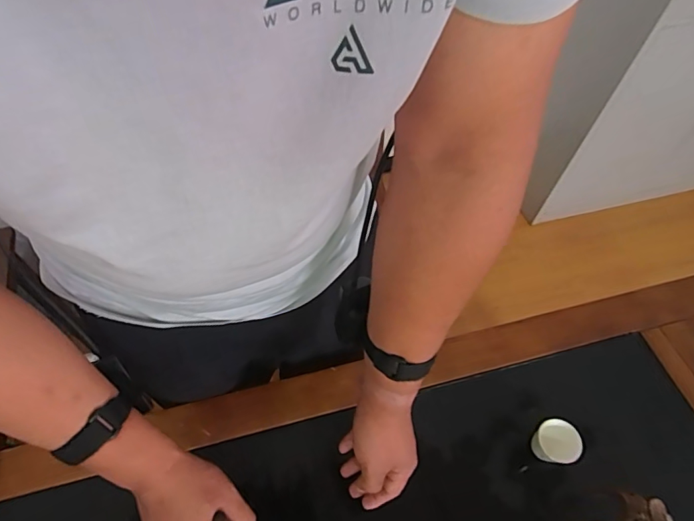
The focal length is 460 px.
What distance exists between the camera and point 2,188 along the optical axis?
0.726 feet

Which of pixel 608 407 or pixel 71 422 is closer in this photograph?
pixel 71 422

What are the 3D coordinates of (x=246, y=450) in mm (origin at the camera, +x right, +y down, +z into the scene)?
(-136, 257, 596)

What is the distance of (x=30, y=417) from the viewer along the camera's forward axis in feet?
1.074

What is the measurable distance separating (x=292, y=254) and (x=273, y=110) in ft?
0.416

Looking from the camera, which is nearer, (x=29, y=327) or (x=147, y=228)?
(x=147, y=228)

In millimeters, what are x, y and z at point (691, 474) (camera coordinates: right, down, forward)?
(444, 280, 620)

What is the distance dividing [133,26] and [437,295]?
259 mm

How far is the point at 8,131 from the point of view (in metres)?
0.200

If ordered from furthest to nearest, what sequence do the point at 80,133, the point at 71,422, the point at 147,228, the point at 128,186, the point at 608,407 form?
1. the point at 608,407
2. the point at 71,422
3. the point at 147,228
4. the point at 128,186
5. the point at 80,133

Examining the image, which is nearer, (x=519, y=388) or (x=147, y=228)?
(x=147, y=228)

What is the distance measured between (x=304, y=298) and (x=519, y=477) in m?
0.379

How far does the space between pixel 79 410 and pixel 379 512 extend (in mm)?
407

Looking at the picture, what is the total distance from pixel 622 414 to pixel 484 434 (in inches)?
7.78

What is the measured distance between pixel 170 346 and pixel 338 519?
31.3 cm

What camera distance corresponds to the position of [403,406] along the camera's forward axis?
43.6cm

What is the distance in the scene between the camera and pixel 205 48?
0.647 ft

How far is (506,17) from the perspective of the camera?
22.8cm

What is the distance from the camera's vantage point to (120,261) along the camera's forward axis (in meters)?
0.300

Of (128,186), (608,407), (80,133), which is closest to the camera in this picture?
(80,133)

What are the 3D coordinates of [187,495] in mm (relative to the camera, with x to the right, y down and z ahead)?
(-146, 213, 394)

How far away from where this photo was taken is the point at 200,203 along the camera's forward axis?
27.1cm

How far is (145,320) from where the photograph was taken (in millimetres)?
470
